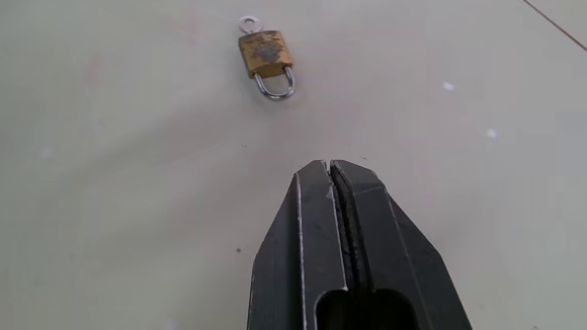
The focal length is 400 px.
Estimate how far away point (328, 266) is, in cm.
6.2
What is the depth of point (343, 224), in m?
0.072
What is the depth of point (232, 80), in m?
0.211
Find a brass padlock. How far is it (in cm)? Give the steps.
Location: (263, 49)
Endpoints: (245, 64), (287, 50)
Apparent size = √((287 - 245)² + (64 - 50)²) = 44 px
True size ≈ 2.3 cm
Distance from the camera = focal length · true size / apparent size = 400 · 2.3 / 44 = 20.9 cm
